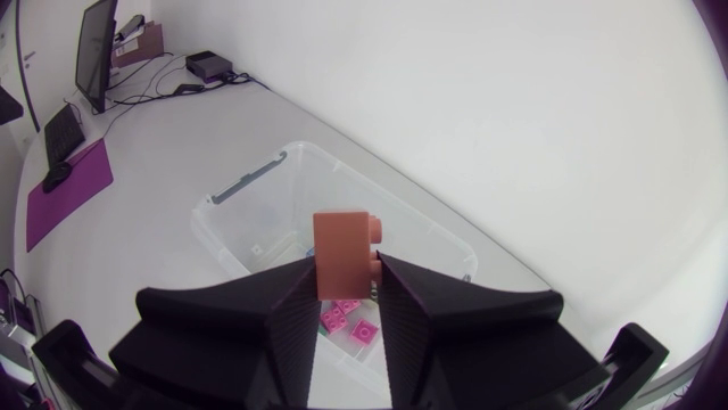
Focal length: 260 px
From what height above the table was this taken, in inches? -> 15.5 inches.
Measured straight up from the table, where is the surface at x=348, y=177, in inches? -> 6.7 inches.
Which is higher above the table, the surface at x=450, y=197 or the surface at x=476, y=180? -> The surface at x=476, y=180.
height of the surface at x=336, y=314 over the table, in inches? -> 1.1 inches.
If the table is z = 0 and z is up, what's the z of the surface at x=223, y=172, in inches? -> 0.0 inches.
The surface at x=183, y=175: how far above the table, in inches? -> 0.0 inches.
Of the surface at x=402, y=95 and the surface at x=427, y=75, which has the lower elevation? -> The surface at x=402, y=95.
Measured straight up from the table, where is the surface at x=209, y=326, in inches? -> 13.2 inches.
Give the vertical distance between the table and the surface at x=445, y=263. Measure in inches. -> 5.7 inches.
